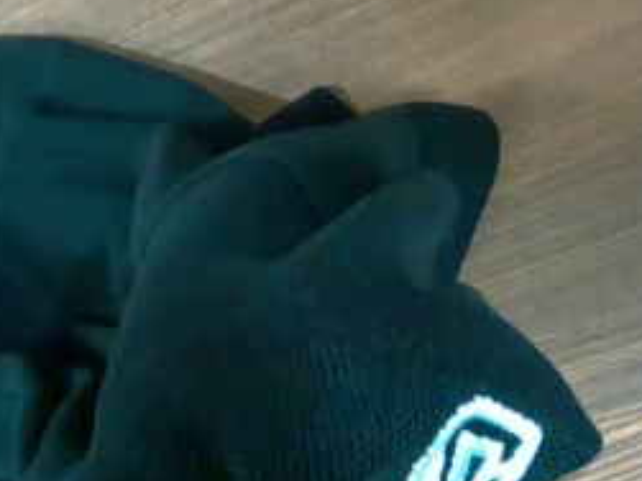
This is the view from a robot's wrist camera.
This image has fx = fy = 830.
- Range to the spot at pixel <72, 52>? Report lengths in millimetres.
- About 458 millimetres from the camera.
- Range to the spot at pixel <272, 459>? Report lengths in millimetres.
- About 84 millimetres from the camera.
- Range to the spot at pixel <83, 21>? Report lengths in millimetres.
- About 468 millimetres from the camera.
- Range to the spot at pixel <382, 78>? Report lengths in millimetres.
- About 433 millimetres from the camera.
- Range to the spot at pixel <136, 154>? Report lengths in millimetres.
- About 450 millimetres from the camera.
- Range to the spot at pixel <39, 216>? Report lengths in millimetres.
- About 460 millimetres from the camera.
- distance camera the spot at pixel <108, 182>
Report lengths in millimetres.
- It's 454 millimetres away.
